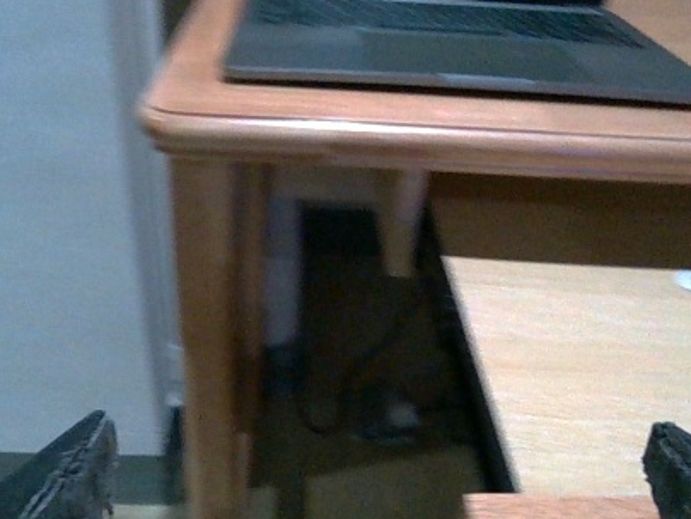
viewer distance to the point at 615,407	30.5 cm
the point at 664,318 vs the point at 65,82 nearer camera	the point at 664,318
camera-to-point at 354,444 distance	109.2 cm
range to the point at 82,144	66.7 cm
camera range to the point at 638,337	35.2 cm
